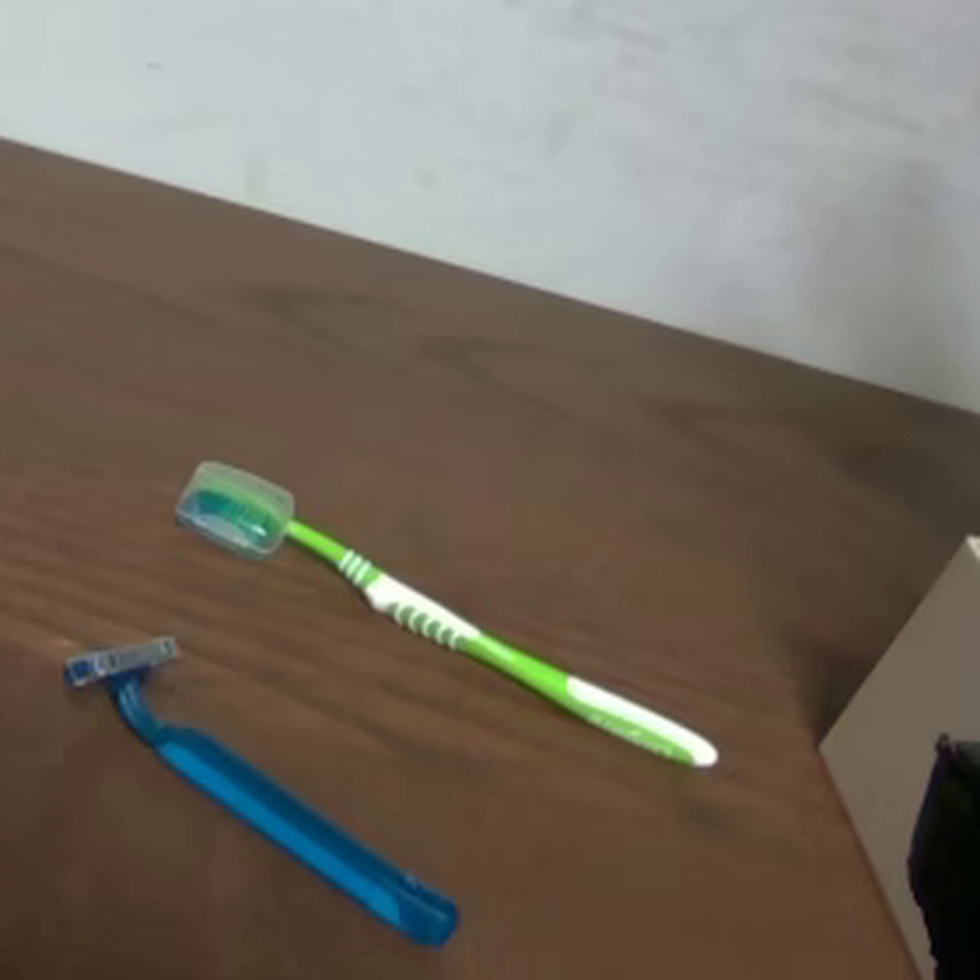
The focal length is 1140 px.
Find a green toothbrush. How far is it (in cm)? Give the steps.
Position in the image: (239, 509)
Edges: (191, 487), (717, 750)
Apparent size = sqrt((717 - 191)**2 + (750 - 487)**2) = 588 px
Physical size ~ 18.4 cm
Distance = focal length * physical size / apparent size = 1140 * 18.4 / 588 = 35.7 cm
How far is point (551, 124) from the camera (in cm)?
57.6
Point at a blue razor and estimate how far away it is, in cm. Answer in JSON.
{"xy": [379, 883], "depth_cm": 27.7}
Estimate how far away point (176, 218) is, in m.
0.573
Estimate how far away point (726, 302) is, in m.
0.621
